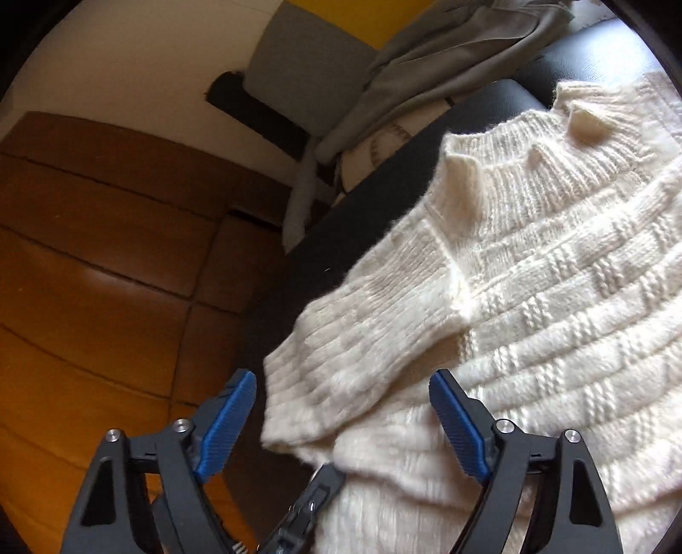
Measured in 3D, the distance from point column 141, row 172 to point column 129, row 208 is 0.20 m.
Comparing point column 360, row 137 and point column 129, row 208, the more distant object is point column 129, row 208.
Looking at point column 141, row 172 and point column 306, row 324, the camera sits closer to point column 306, row 324.
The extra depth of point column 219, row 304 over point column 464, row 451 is 0.85 m.
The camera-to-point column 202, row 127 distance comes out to 0.92 m.
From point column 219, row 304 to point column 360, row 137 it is 0.76 m.
